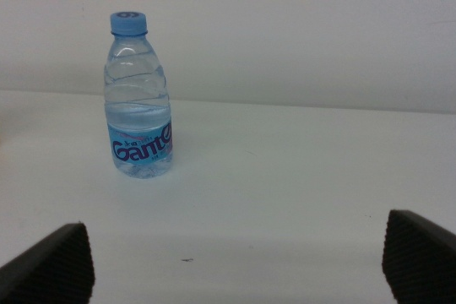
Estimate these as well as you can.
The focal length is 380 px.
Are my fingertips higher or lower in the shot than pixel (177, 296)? Higher.
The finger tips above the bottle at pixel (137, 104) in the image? No.
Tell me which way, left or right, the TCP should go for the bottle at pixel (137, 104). Left.
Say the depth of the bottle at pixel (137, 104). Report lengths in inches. 14.5 inches.
